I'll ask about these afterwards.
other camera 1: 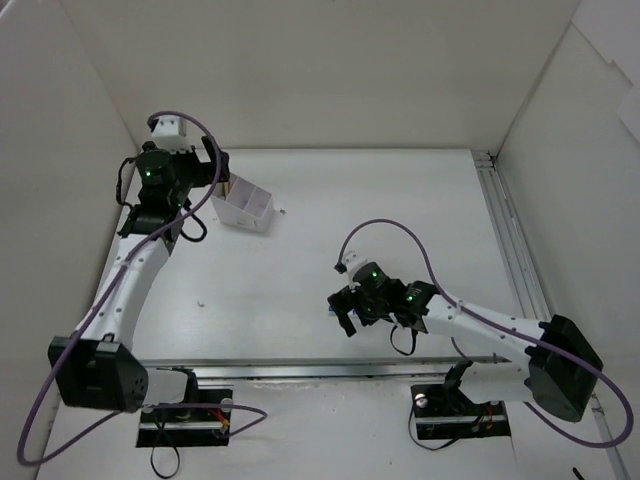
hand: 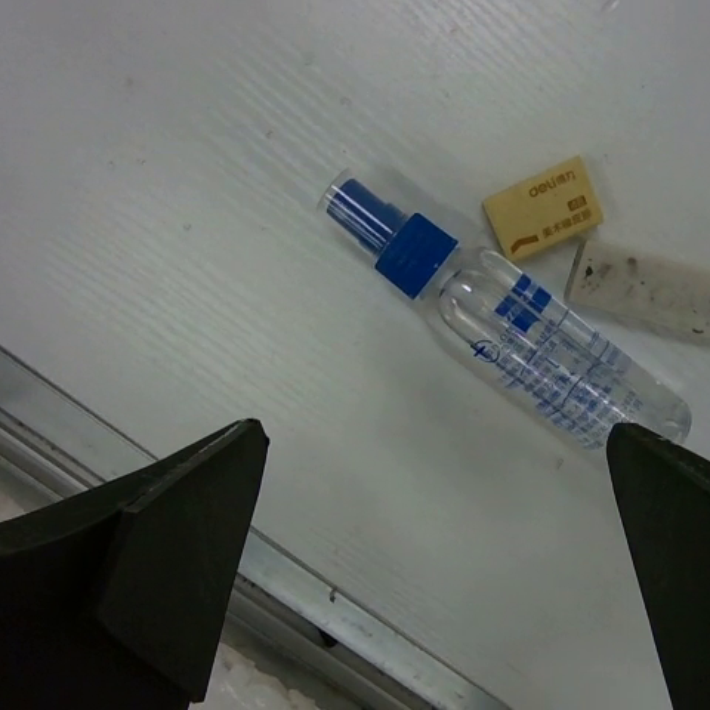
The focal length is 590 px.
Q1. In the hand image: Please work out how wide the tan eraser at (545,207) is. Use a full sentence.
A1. A gripper closing on the tan eraser at (545,207) needs an opening of about 2.1 cm.

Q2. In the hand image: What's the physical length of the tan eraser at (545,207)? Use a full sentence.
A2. The longest measurement of the tan eraser at (545,207) is around 3.1 cm.

